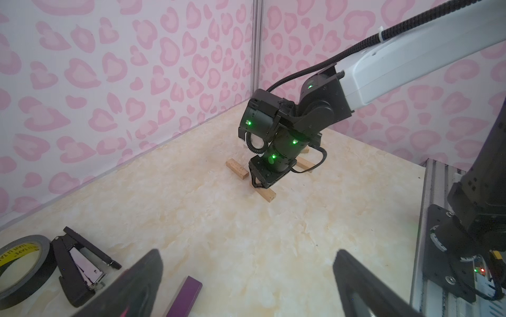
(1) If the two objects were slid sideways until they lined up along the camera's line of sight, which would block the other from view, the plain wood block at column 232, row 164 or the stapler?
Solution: the stapler
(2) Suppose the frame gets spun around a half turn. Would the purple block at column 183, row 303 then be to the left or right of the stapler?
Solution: left
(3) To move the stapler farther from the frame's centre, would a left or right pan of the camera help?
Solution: right
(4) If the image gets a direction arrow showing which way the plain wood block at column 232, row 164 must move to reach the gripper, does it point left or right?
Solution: right
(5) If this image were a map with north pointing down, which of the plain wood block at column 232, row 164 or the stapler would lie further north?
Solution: the stapler
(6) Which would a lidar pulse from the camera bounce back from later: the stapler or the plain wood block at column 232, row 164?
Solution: the plain wood block
